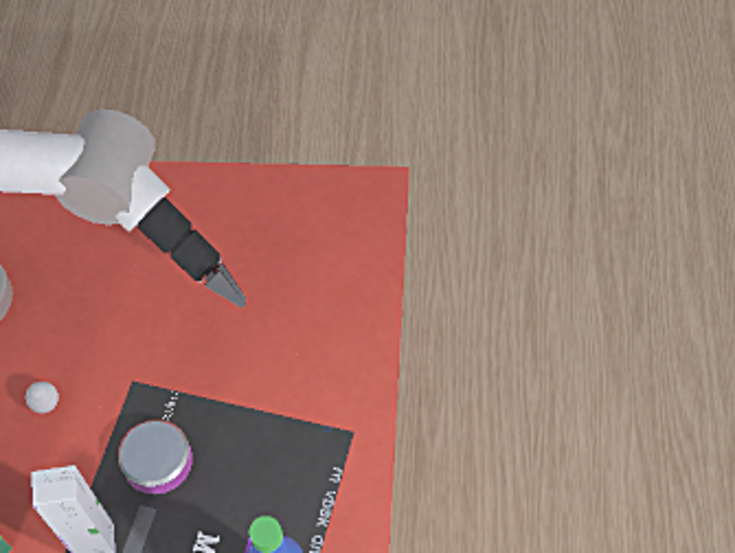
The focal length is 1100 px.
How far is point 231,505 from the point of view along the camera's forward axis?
126.9 centimetres

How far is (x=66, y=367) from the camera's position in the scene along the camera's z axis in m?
1.373

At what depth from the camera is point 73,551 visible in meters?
1.210

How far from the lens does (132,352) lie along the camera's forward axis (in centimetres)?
138.3

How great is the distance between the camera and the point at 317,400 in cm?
134.2
